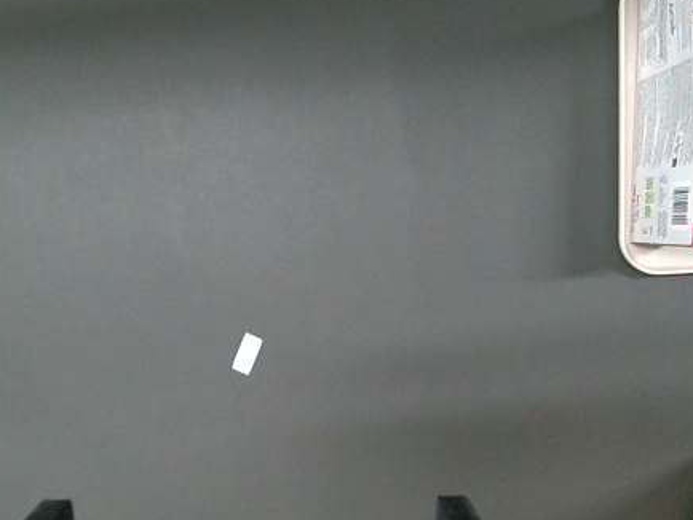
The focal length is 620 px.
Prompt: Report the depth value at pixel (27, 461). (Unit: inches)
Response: 22.0 in

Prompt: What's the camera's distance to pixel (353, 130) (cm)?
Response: 55.0 cm

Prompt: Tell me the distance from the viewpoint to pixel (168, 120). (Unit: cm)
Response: 54.3 cm

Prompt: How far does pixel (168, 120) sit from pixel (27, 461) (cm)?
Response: 34.9 cm

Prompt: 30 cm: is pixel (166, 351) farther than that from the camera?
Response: yep

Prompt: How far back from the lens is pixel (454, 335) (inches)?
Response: 22.3 in

